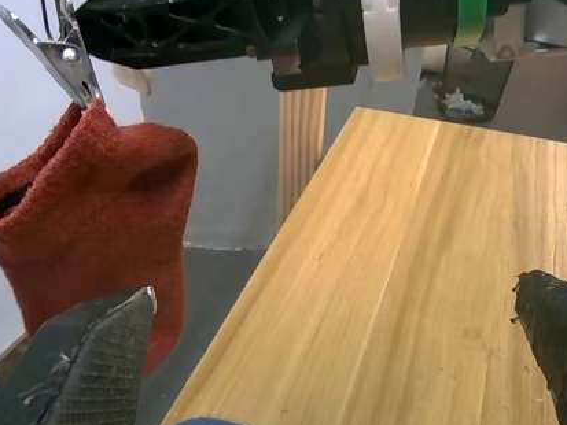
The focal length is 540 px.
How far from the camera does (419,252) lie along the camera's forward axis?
1.351 feet

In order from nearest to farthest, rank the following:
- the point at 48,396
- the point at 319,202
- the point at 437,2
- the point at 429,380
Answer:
the point at 48,396 → the point at 437,2 → the point at 429,380 → the point at 319,202

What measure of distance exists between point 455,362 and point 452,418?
41mm

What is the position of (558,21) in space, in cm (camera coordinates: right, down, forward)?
(8.4, -5.8, 16.5)

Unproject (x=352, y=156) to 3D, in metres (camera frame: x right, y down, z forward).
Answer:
(0.065, -0.052, 0.515)

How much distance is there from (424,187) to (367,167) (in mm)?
57

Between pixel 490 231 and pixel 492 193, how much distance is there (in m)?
0.049

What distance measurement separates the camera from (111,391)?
0.252 feet

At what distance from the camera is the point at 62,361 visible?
0.068m

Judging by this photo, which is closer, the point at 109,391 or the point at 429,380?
the point at 109,391

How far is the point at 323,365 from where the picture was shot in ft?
1.133

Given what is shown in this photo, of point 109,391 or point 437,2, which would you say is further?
point 437,2

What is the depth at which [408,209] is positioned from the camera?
45.1 centimetres

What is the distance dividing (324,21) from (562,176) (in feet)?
1.278

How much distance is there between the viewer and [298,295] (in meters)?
0.390

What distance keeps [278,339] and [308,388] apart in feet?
0.143

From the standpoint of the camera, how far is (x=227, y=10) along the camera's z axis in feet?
0.530

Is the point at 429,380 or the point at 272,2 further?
the point at 429,380

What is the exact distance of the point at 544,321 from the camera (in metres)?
0.093

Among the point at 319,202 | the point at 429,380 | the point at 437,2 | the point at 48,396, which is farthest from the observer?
the point at 319,202

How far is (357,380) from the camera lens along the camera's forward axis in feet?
1.100

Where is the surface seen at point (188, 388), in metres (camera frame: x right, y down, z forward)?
(-0.060, 0.111, 0.333)

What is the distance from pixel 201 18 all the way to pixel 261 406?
0.237m
